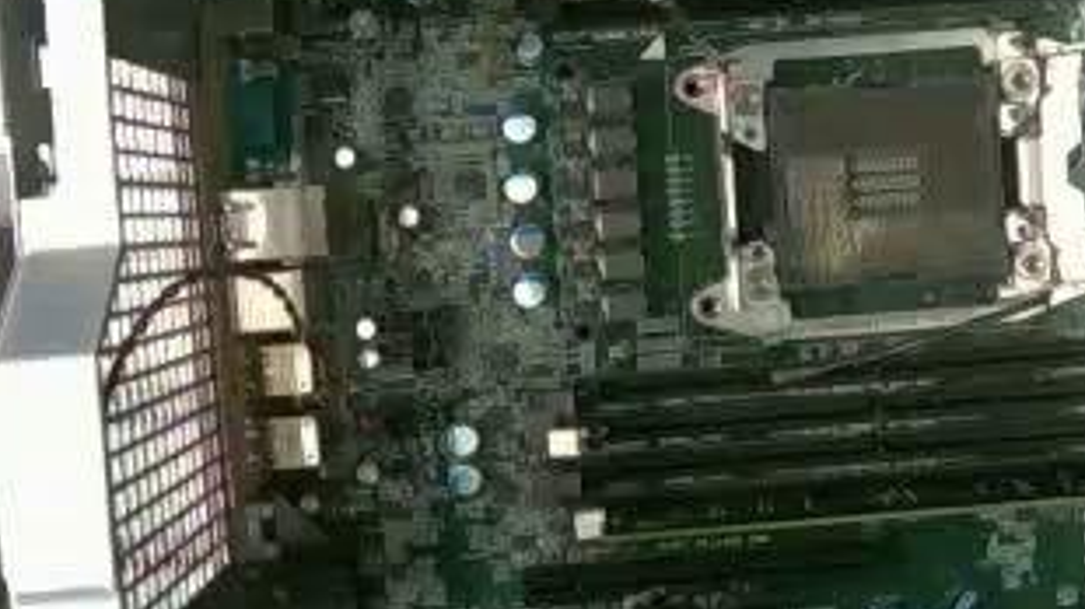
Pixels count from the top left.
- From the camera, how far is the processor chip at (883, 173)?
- It's about 0.351 metres away.
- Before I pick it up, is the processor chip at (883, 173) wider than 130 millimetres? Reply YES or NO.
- NO
